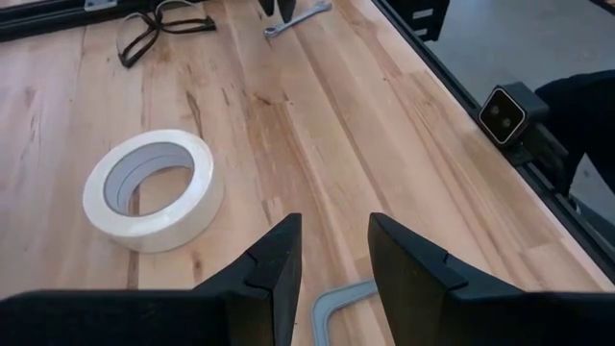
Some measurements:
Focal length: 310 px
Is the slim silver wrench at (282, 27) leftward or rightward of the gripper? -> left
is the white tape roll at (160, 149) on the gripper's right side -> no
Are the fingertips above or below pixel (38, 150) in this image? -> below
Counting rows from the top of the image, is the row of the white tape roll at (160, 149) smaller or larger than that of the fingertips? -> smaller
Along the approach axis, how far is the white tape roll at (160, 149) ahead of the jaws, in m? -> 0.199 m
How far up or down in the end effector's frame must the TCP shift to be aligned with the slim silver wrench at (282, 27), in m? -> up 0.106 m
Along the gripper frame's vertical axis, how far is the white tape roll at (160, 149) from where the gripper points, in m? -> down 0.024 m
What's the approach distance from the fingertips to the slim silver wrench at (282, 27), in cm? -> 41.2 cm
